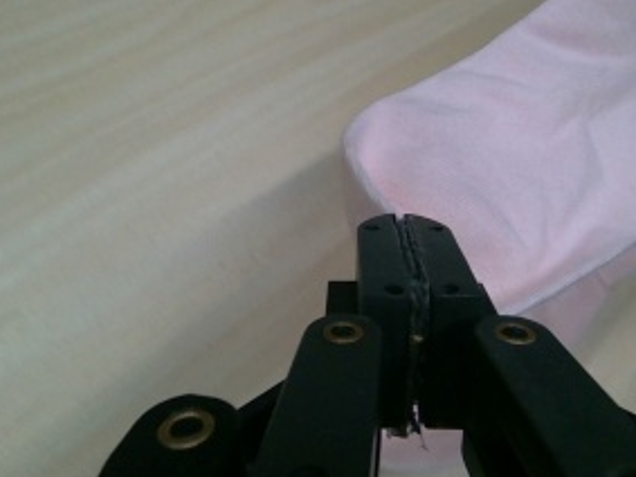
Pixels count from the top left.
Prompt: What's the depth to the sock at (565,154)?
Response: 14.1 centimetres

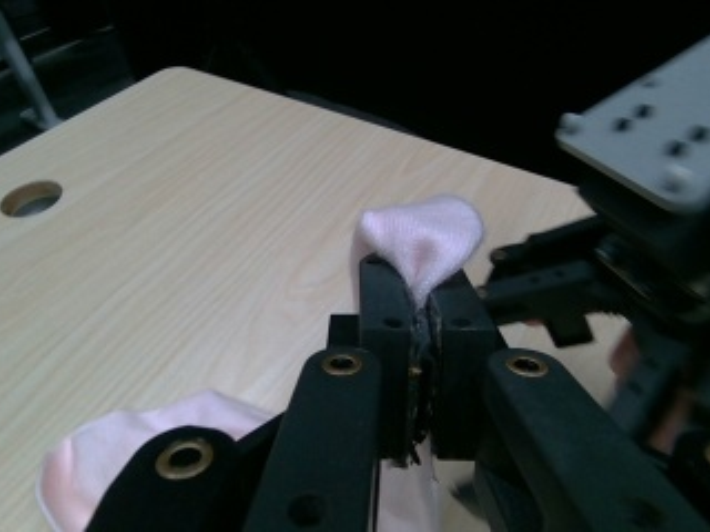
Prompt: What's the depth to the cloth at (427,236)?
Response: 10.6 centimetres

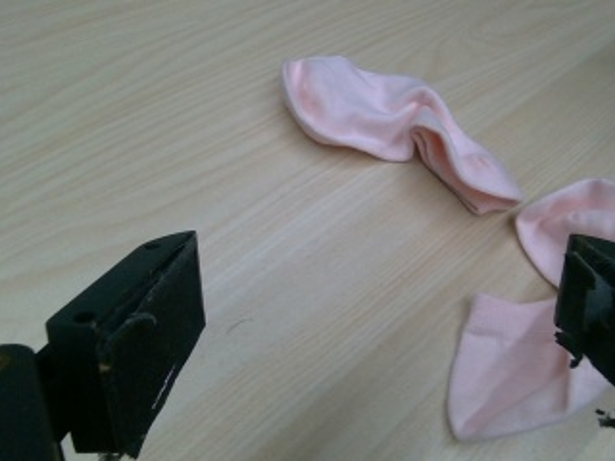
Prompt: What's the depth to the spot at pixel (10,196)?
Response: 21.1 centimetres

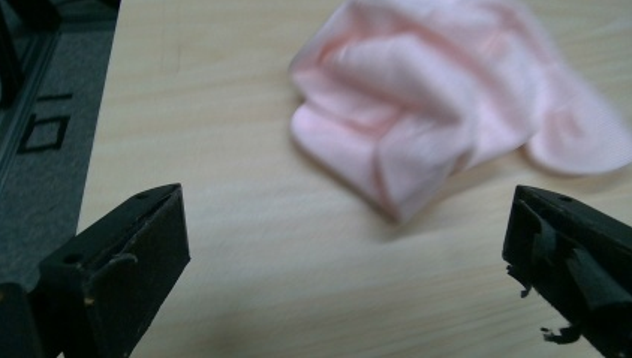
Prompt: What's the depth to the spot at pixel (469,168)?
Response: 14.2 centimetres

